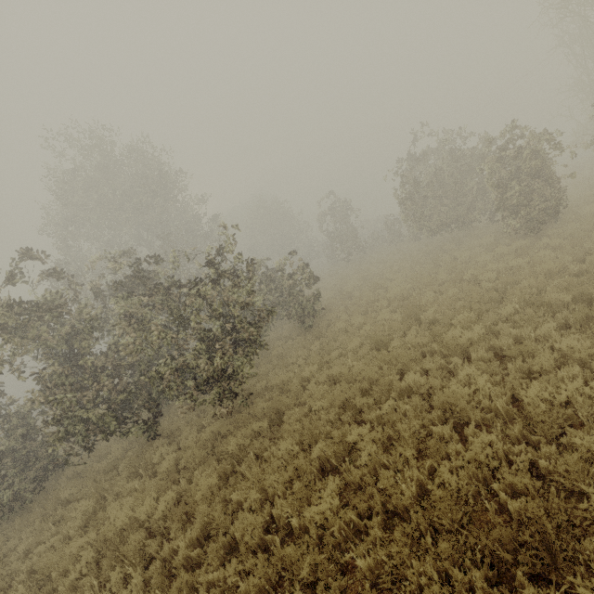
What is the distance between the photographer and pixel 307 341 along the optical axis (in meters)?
13.4

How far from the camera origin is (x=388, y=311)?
12.5 meters

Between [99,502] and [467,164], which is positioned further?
[467,164]

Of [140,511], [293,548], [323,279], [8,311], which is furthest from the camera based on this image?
[323,279]

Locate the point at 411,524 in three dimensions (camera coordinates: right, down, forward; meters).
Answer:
(1.56, 3.10, 4.04)

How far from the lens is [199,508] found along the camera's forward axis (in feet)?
21.2

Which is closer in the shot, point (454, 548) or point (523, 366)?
point (454, 548)

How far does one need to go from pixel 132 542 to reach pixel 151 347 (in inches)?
175

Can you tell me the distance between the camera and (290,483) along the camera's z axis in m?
6.21

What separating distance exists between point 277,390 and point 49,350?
7.66 metres

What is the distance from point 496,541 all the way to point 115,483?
405 inches

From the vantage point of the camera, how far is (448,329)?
27.7 ft

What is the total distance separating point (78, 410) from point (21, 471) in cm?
425

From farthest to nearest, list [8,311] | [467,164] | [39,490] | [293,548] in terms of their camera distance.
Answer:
1. [467,164]
2. [39,490]
3. [8,311]
4. [293,548]

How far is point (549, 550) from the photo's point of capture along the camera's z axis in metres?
3.28

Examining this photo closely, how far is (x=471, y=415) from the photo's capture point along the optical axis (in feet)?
17.9

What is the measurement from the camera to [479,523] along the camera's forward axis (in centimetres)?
400

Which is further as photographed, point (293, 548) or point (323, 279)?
point (323, 279)

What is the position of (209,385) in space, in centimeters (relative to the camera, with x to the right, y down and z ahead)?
(-269, 272, 912)

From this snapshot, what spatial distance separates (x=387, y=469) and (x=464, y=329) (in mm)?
4415

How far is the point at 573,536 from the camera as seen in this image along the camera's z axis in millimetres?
3451

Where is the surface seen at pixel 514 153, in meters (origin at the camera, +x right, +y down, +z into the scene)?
(9.33, -6.14, 12.73)
